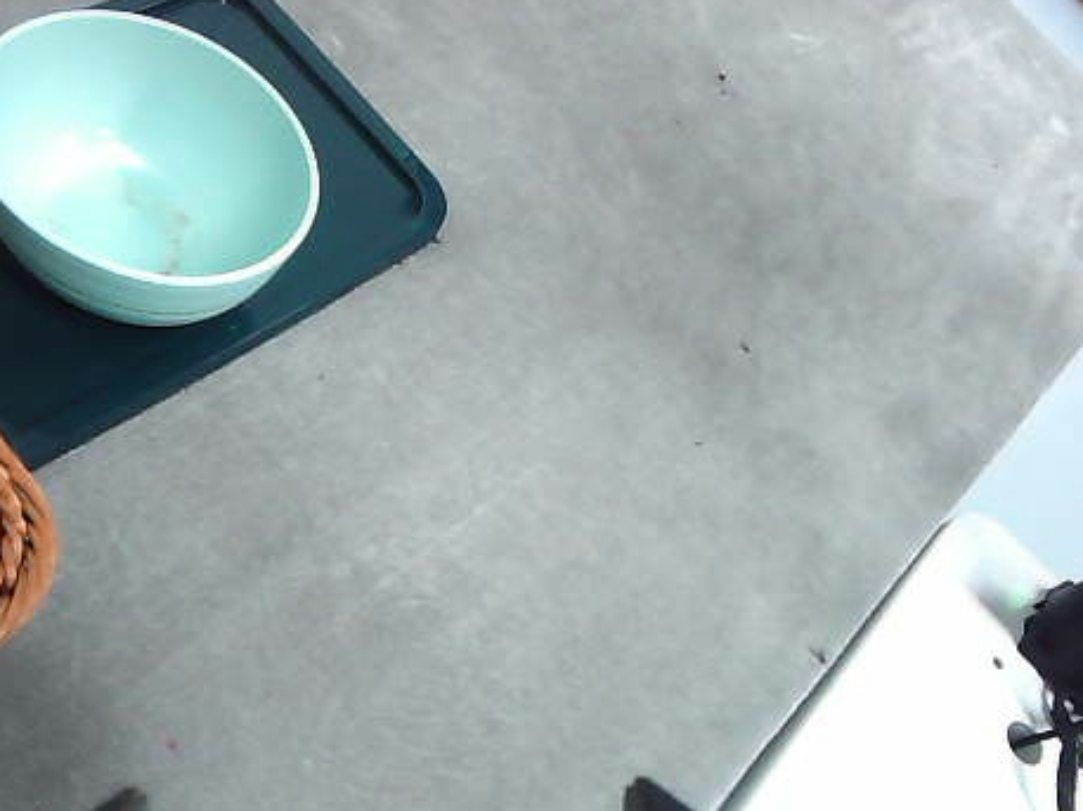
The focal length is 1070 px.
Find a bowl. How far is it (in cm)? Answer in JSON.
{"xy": [145, 171], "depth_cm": 43.0}
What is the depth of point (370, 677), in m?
0.379
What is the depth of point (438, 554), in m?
0.412
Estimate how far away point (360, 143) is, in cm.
49.0
